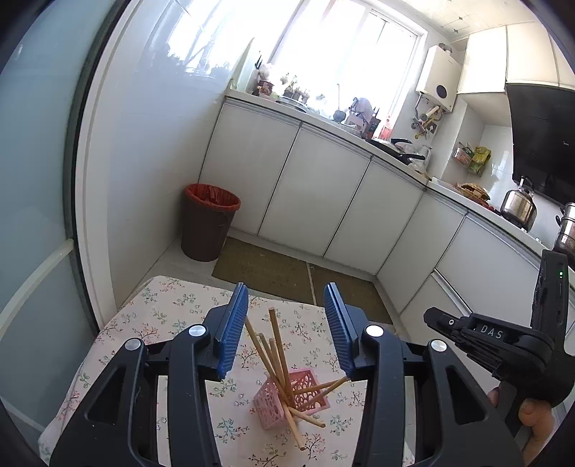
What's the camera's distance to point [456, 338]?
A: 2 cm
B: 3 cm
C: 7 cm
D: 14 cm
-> D
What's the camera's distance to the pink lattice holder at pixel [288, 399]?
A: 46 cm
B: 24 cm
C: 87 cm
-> B
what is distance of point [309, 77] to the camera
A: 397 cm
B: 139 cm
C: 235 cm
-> B
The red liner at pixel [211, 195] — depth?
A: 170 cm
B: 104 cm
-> B
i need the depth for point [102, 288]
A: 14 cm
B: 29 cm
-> B
